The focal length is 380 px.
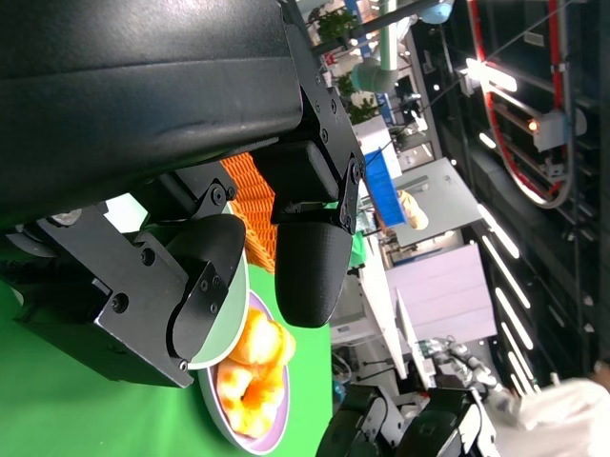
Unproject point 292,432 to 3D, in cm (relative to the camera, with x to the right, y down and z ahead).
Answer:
(-2.9, 29.5, 54.1)

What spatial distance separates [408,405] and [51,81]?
9.526 feet

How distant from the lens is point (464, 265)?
413.7cm

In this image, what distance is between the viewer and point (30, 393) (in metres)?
0.23

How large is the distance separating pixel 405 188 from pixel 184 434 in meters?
1.36

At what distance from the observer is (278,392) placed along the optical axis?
44.7 centimetres

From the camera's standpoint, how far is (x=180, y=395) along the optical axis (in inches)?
13.96

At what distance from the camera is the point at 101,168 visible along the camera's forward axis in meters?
0.07

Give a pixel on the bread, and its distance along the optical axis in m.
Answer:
(253,372), 0.410 m

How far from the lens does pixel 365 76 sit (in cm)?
148.7

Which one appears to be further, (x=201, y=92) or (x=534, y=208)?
(x=534, y=208)

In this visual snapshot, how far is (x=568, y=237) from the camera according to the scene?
393.5 centimetres

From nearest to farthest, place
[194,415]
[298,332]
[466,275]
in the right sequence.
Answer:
[194,415] → [298,332] → [466,275]

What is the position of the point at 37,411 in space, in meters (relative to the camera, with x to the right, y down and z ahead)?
(-0.171, 0.114, 0.231)

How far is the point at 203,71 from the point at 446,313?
4.64 metres

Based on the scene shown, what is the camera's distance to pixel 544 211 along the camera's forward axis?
4.39 metres

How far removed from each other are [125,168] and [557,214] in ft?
16.35

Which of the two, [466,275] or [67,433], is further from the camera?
[466,275]
